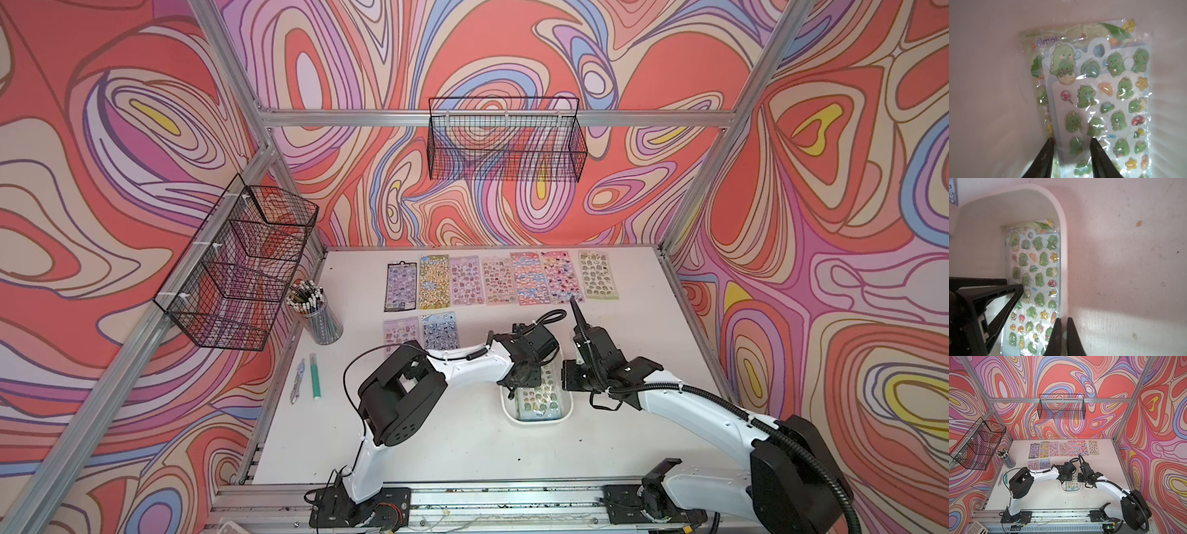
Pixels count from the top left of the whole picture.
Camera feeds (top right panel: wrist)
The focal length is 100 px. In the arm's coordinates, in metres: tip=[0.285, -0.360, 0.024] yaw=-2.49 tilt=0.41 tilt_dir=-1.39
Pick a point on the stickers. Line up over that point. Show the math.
Stickers: at (1105, 100)
Where the gripper would land: (1070, 140)
Offset right in the picture ≈ 0.036 m
Offset up in the picture ≈ 0.038 m
Picture right, in the arm's axes = (cos(yaw), sin(yaw)) = (cos(-2.49), sin(-2.49)) = (-0.795, -0.606)
Picture up, in the arm's axes = (-sin(yaw), cos(yaw)) = (0.606, -0.795)
Move = offset right × picture right + offset up × picture up = 0.036 × (-0.795, -0.606) + 0.038 × (0.606, -0.795) = (-0.006, -0.052) m
Goal = tip + move = (0.285, -0.360) + (-0.006, -0.052) = (0.279, -0.412) m
Distance to move = √((-0.006)² + (-0.052)²) = 0.052 m
Already lined up (within 0.02 m)? 0.052 ≥ 0.02, so no
